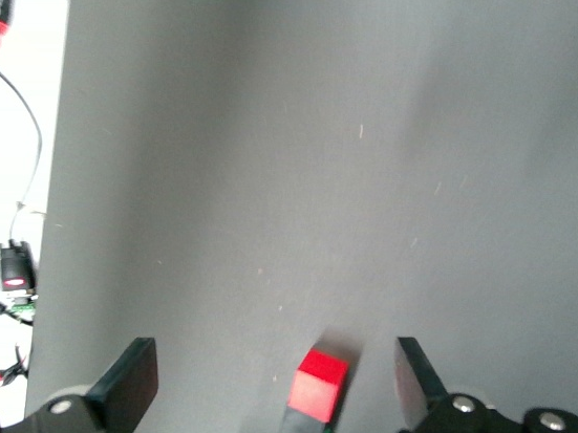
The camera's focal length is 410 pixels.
**Question:** Quick one: depth of point (130,104)? Roughly is fine.
**Answer:** 378 mm

**Question:** Where in the image do you see a red cube, and how far from the camera (in mm)?
**Answer:** (318,384), 318 mm

**Question:** Measure point (239,158) to point (534,380), straight line. Roughly is fine.
**Answer:** 283 mm

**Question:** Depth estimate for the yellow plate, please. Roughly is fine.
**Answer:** not in the image

